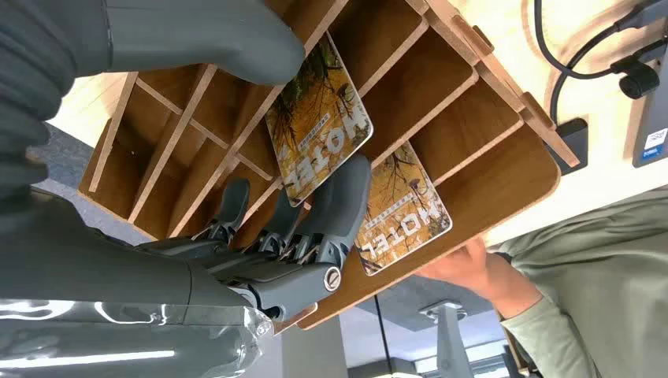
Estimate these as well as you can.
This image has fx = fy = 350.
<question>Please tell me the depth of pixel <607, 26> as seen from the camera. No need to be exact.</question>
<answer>0.26 m</answer>
